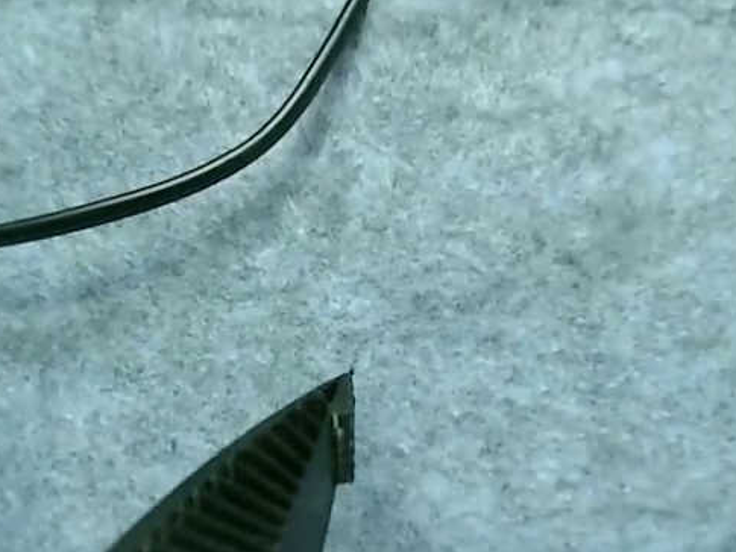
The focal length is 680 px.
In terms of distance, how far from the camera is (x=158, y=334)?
14.3 centimetres

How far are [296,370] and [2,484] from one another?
7.4cm

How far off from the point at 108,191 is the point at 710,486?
130 millimetres

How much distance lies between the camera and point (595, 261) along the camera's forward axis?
12.5 centimetres

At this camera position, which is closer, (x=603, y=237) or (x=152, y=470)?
(x=603, y=237)

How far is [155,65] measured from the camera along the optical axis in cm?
13.7

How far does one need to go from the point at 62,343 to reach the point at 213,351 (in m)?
0.033

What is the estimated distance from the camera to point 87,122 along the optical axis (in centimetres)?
14.0

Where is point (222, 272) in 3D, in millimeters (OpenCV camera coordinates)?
(-29, -1, 139)

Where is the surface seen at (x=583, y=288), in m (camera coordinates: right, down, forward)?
(0.040, 0.002, 0.126)

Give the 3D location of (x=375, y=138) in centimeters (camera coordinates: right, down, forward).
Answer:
(0.1, -2.6, 13.0)

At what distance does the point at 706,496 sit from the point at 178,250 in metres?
0.113

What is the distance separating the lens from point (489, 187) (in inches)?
4.99

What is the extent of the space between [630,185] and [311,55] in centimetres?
6.3

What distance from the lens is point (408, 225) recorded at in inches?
5.13

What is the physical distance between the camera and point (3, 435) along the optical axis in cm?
15.3

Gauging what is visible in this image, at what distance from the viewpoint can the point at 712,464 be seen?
0.125 metres

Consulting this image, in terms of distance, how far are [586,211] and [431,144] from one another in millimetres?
31

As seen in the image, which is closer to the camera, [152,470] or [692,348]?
[692,348]

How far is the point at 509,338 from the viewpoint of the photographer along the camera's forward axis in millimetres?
129
